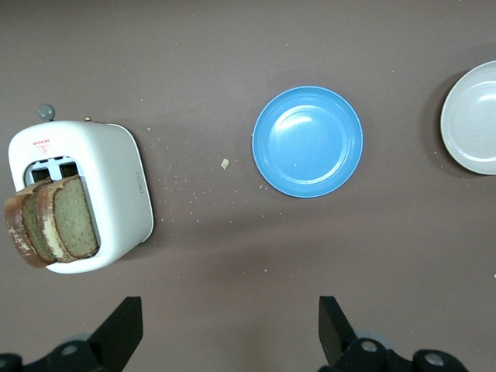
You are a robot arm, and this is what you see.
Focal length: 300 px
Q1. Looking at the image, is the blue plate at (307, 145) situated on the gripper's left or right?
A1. My answer: right.

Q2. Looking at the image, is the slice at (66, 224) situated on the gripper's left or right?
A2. My answer: left.

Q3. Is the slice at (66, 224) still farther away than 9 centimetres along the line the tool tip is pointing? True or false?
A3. True.

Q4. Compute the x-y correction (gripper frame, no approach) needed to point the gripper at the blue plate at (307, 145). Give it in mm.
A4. Move 114 millimetres right and 109 millimetres up.

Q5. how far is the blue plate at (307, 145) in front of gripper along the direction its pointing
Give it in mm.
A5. The blue plate at (307, 145) is 401 millimetres ahead.

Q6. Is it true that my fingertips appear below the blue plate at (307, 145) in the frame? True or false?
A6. True.

